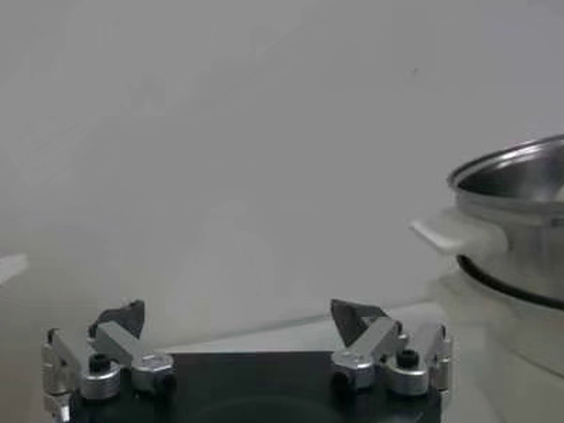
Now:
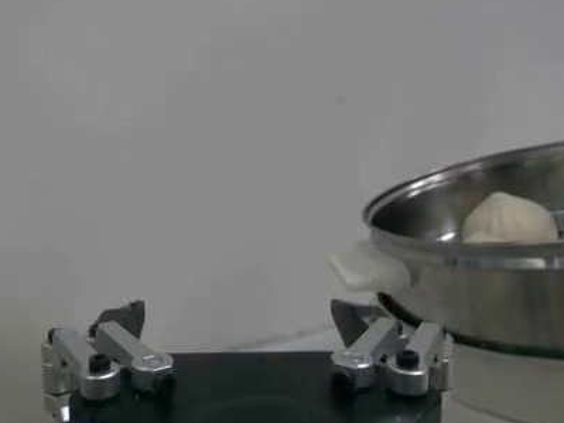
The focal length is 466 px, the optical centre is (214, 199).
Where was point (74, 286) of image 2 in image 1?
[136, 249]
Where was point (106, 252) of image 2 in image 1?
[169, 218]
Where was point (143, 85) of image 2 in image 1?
[214, 51]
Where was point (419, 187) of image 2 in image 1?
[510, 158]
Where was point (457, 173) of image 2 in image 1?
[553, 145]
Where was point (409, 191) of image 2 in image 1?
[498, 162]
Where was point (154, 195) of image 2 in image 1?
[220, 163]
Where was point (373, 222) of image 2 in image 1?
[461, 188]
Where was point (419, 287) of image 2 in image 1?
[516, 249]
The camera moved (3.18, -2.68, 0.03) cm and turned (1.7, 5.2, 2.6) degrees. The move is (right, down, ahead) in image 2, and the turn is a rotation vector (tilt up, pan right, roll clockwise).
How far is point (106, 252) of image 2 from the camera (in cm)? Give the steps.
Same point in image 1: (169, 218)
Lens distortion: small
Without the rotation = (169, 218) rotated by (-1.7, -5.2, -2.6) degrees = (127, 235)
Shift in x = 127 - 106 = 21 px
Pixels from centre = 127 - 214 = -87 px
Depth = (focal length · move right - pixels from centre · move ahead) / shift = (466 · 3.18 - (-87) · 0.03) / 21 = (1481.88 - (-2.61)) / 21 = 1484.49 / 21 = 70.7 cm
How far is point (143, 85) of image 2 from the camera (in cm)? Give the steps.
Same point in image 1: (214, 51)
Lens distortion: small
Without the rotation = (214, 51) rotated by (-1.7, -5.2, -2.6) degrees = (165, 67)
Shift in x = 165 - 143 = 22 px
Pixels from centre = 165 - 214 = -49 px
Depth = (focal length · move right - pixels from centre · move ahead) / shift = (466 · 3.18 - (-49) · 0.03) / 22 = (1481.88 - (-1.47)) / 22 = 1483.35 / 22 = 67.4 cm
